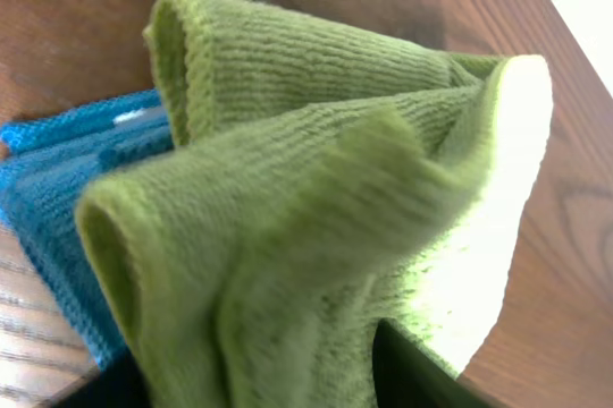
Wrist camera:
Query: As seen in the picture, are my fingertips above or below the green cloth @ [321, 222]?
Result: The fingertips appear below the green cloth @ [321, 222] in the picture.
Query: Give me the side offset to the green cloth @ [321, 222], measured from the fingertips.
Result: 1.1 cm to the right or so.
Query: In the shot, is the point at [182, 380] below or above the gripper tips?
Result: The point at [182, 380] appears below the gripper tips in the shot.
